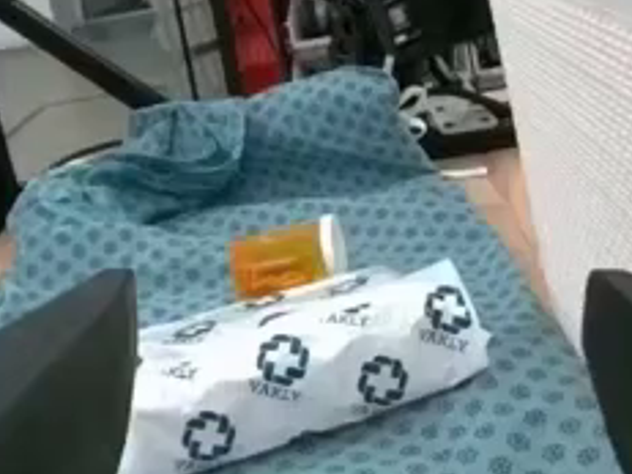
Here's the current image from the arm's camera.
Say the depth of point <452, 83>.
Its depth is about 760 mm.
Would you say point <110, 472> sits under 51 mm away from the camera? True or false?
false
Next, the distance between point <124, 330> and point <611, 176>.
Around 256 mm, point to point.
Tell me which of point <124, 330> and point <611, 176> sits nearer to the lens.
The nearer one is point <124, 330>.
Along the viewing direction, how far away is point <614, 297>?
It's roughly 101 mm from the lens.
Quick one: point <581, 42> or point <258, 141>, which is farther out from the camera?
I think point <258, 141>.
Could you tell me how far apart point <258, 141> and point <110, 472> really are?
Close to 597 mm.
